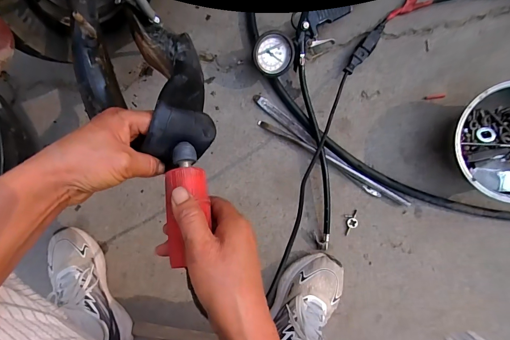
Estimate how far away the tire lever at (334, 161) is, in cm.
55.7
